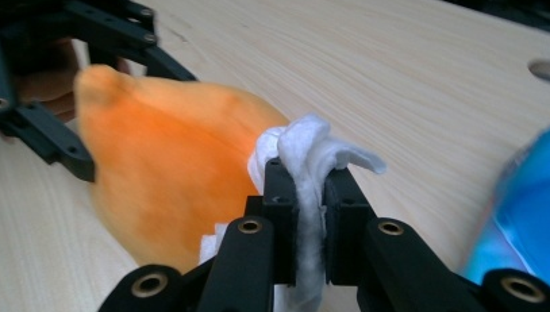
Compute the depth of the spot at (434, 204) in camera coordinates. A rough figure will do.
About 22 cm
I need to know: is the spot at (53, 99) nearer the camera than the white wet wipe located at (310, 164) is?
No
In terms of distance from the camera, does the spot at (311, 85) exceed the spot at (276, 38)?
No
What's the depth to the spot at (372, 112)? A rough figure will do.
About 29 cm
